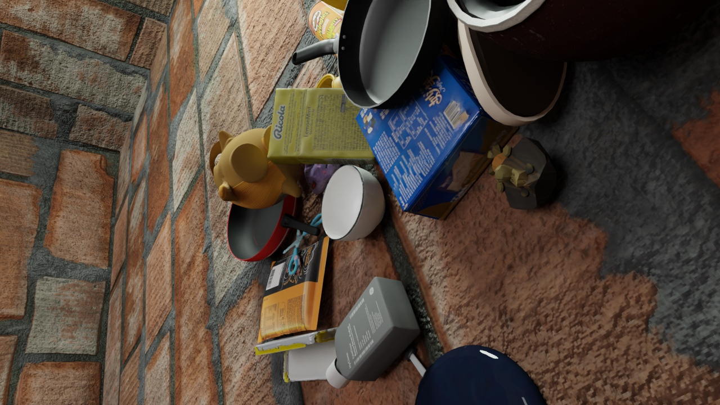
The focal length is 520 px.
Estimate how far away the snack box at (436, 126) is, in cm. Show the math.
Edge pixels: (401, 209), (499, 123)
Physical span across the line of sight ≈ 16.9 cm
Span in the image = √((499 − 401)² + (209 − 123)²) = 130 px
Depth = focal length × physical span ÷ span in the image = 520 × 16.9 ÷ 130 = 67.6 cm
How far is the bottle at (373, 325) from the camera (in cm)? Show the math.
Edge pixels: (402, 284), (329, 384)
Physical span across the line of sight ≈ 16.5 cm
Span in the image = √((402 − 329)² + (384 − 284)²) = 124 px
Depth = focal length × physical span ÷ span in the image = 520 × 16.5 ÷ 124 = 69.2 cm
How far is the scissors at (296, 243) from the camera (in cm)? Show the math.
Edge pixels: (319, 213), (288, 274)
Physical span across the line of sight ≈ 12.4 cm
Span in the image = √((319 − 288)² + (274 − 213)²) = 68 px
Depth = focal length × physical span ÷ span in the image = 520 × 12.4 ÷ 68 = 94.8 cm
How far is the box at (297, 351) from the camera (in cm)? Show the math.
Edge pixels: (255, 353), (334, 337)
Physical span across the line of sight ≈ 13.0 cm
Span in the image = √((334 − 255)² + (353 − 337)²) = 81 px
Depth = focal length × physical span ÷ span in the image = 520 × 13.0 ÷ 81 = 83.5 cm
